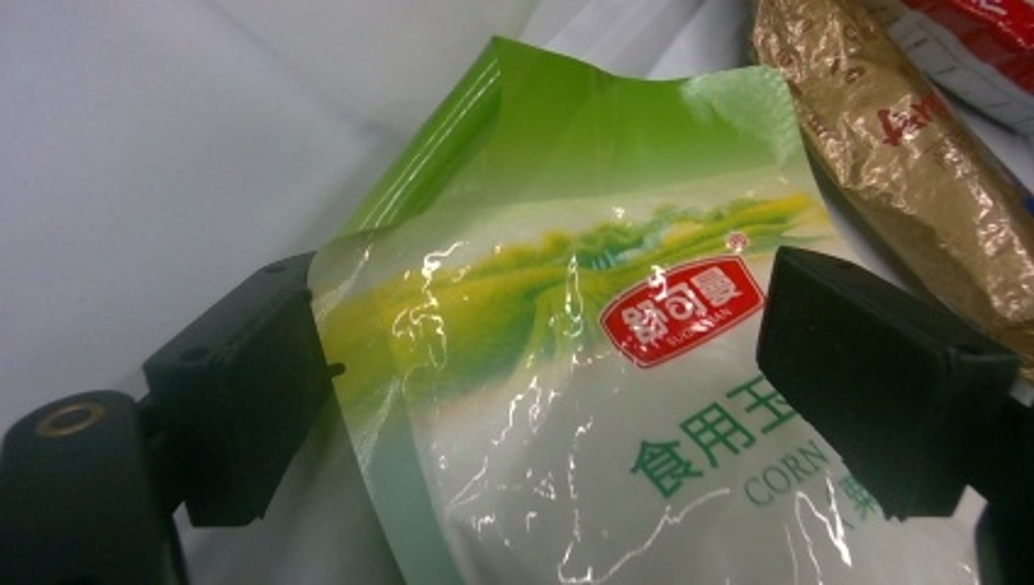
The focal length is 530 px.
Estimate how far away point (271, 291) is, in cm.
7.9
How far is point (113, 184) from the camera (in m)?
0.099
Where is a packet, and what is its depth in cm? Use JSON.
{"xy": [586, 452], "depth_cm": 9.7}
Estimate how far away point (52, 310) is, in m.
0.087
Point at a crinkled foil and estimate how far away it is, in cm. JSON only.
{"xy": [932, 188], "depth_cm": 17.0}
